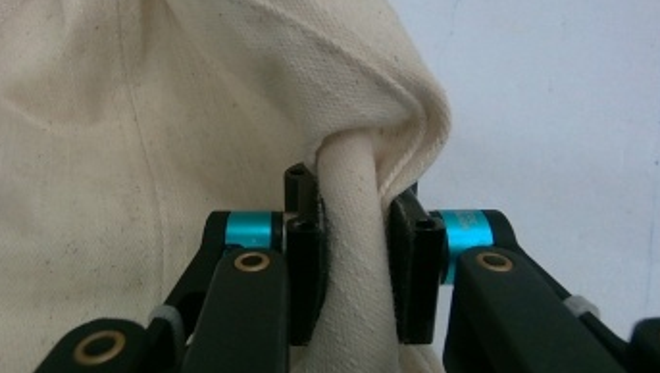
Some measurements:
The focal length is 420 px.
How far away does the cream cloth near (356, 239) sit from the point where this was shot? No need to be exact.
~85 millimeters
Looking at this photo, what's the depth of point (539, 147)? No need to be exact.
~136 millimeters
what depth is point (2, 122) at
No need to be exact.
~119 millimeters
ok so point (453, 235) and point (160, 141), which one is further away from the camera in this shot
point (160, 141)
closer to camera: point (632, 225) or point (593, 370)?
point (593, 370)
